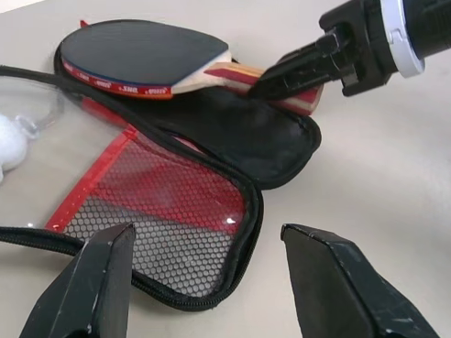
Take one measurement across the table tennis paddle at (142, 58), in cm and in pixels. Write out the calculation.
True size ≈ 17.7 cm
Edge pixels: (59, 46), (259, 76)
Size in the image = √((259 - 59)² + (76 - 46)²) = 202 px
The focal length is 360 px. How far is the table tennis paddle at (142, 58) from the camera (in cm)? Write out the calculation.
Depth = focal length × true size / size in the image = 360 × 17.7 / 202 = 31.5 cm
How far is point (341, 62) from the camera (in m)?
0.246
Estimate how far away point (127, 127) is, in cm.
28.0
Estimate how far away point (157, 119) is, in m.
0.289
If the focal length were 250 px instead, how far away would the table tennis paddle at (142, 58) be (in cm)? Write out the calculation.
Depth = focal length × true size / size in the image = 250 × 17.7 / 202 = 21.9 cm
